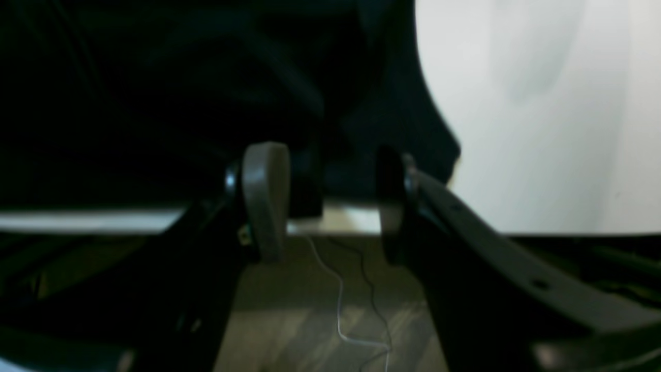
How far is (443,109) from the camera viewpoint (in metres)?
0.172

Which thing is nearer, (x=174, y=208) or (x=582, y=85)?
(x=174, y=208)

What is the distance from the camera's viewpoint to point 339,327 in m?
1.056

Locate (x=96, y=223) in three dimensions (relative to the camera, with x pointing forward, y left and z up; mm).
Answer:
(132, 111, -17)

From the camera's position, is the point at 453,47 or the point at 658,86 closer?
the point at 453,47

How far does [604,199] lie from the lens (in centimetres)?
21.8

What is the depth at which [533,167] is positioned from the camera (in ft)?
0.639

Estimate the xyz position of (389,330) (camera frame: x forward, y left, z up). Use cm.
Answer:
(111.2, -23.0, -56.9)

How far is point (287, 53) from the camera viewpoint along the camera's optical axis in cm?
14.5

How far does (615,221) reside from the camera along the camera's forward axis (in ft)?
0.735

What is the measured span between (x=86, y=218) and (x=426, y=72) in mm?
192

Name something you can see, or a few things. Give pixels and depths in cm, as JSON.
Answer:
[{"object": "T-shirt", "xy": [206, 93], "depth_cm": 13.7}]

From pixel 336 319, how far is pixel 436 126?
1027 millimetres

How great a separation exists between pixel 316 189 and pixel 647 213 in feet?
0.941

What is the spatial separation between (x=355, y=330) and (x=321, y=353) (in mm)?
148

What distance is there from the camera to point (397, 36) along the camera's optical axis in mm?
159

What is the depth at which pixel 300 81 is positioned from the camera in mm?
148

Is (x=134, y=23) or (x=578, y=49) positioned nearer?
(x=134, y=23)
